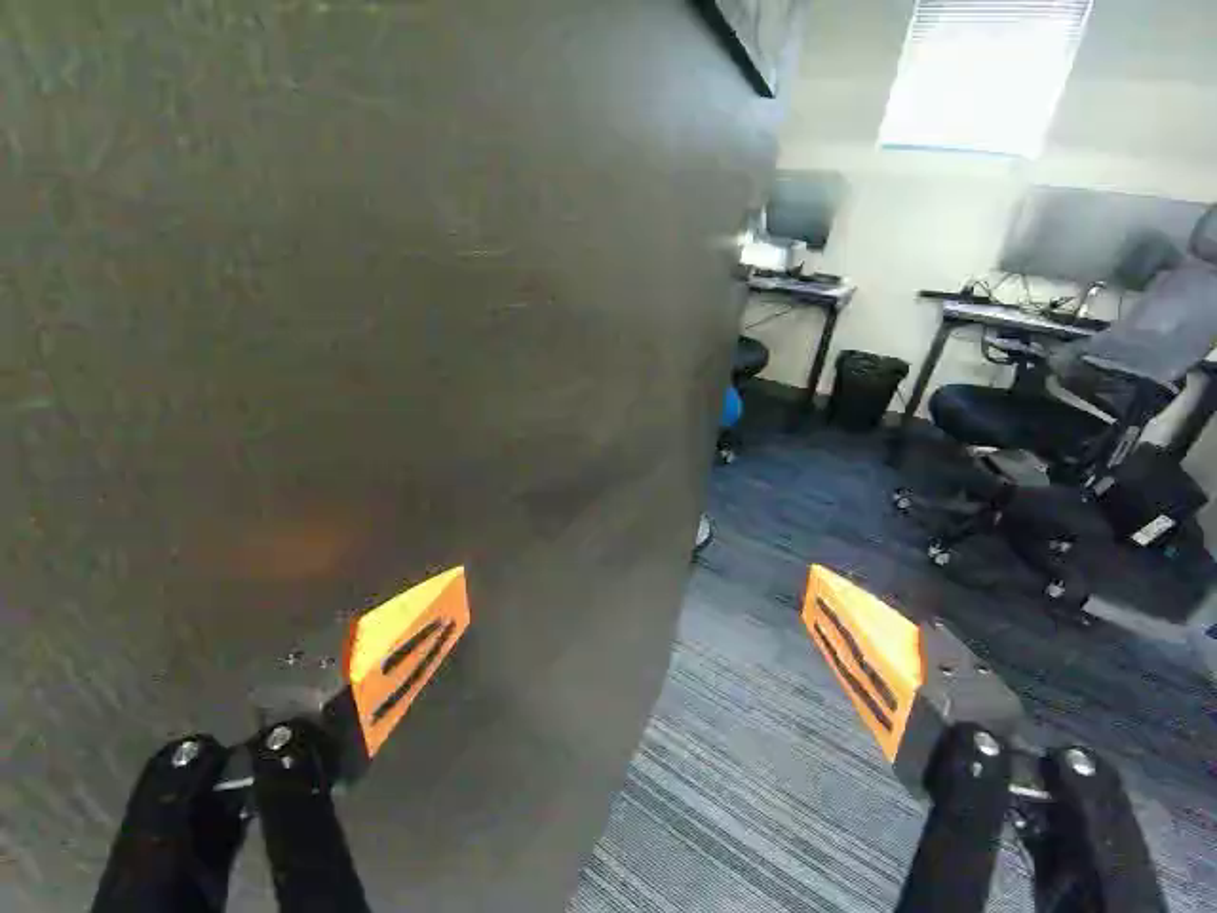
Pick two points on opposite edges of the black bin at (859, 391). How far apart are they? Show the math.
True size ~ 33.2 cm
Edges: (833, 386), (893, 398)
Size in the image = sqrt((893 - 833)**2 + (398 - 386)**2) = 61 px
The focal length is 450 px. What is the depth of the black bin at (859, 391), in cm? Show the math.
Distance from the camera = focal length * true size / size in the image = 450 * 33.2 / 61 = 244.9 cm
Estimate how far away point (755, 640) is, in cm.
126.3
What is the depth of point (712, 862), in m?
0.819
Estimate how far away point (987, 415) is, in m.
1.473
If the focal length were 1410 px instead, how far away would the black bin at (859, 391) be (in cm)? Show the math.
Distance from the camera = focal length * true size / size in the image = 1410 * 33.2 / 61 = 767.4 cm
